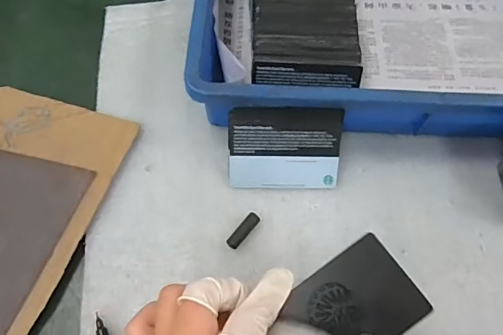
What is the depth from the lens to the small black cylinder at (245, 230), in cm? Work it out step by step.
Edge pixels: (257, 214), (229, 247)
Real size across the view: about 3.3 cm
Apparent size = sqrt((257 - 229)^2 + (247 - 214)^2) = 43 px
Focal length: about 430 px
Depth = focal length * real size / apparent size = 430 * 3.3 / 43 = 33.0 cm
